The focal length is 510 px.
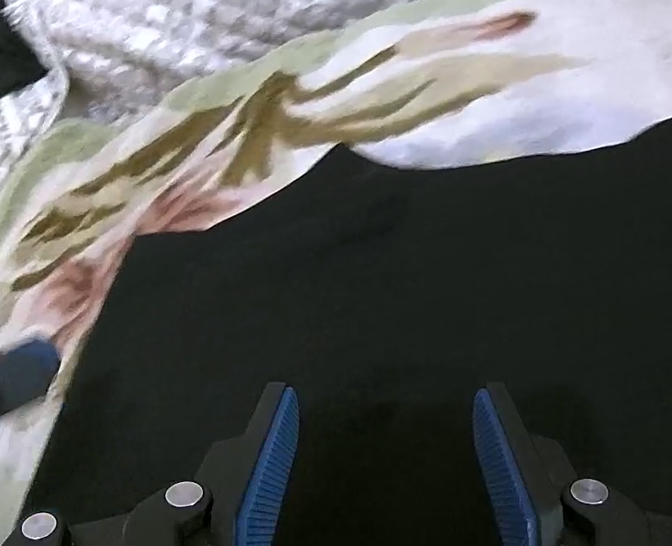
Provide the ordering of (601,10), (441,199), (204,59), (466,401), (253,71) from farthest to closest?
(204,59)
(253,71)
(601,10)
(441,199)
(466,401)

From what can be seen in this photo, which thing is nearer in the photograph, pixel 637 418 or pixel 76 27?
pixel 637 418

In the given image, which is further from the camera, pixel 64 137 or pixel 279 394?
pixel 64 137

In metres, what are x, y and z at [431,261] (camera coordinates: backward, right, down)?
(-0.175, 0.033, -0.004)

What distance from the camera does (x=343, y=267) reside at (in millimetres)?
195

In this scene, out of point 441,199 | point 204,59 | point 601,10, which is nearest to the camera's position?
point 441,199

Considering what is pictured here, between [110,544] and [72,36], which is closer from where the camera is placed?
[110,544]

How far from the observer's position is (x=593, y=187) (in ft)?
0.50

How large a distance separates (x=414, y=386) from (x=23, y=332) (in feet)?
1.17

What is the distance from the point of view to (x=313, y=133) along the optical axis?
331 mm

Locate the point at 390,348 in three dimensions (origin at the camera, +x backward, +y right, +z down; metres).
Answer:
(-0.161, 0.017, 0.024)

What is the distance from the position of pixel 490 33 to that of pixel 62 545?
1.097 feet

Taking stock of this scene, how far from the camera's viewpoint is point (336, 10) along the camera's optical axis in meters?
0.44

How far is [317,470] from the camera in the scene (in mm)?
142

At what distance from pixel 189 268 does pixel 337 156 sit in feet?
0.30

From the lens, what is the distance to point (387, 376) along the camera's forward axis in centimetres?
15.4

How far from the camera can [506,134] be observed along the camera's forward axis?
21.9 centimetres

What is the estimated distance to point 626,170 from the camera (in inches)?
5.77

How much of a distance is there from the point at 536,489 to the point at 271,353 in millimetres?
120

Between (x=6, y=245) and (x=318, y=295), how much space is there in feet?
1.56

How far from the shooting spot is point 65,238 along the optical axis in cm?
41.6

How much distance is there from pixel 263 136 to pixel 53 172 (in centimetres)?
33.5

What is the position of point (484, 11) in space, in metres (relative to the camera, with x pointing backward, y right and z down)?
(-0.322, 0.105, -0.191)
